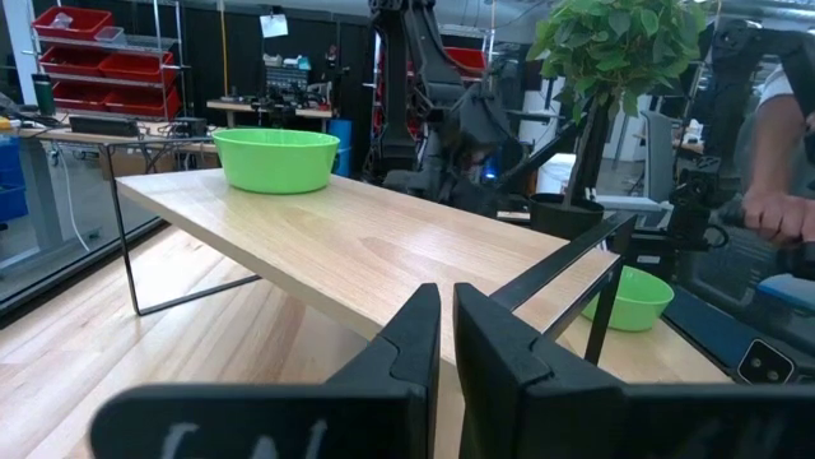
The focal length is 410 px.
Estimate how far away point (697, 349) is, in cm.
47.0
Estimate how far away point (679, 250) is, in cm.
81.8
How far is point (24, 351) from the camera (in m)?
0.376
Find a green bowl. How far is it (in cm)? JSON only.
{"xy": [275, 160], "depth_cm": 36.2}
